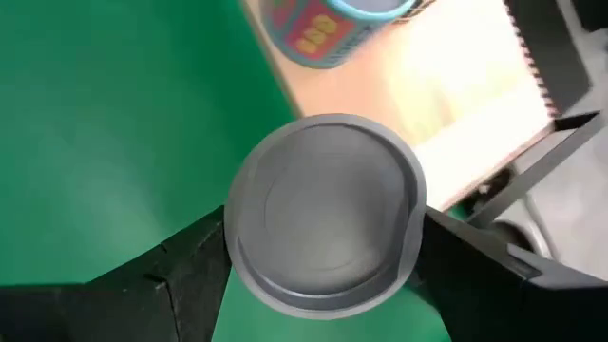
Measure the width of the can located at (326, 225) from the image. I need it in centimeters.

6.2 cm.

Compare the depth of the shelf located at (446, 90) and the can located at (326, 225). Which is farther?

The shelf.

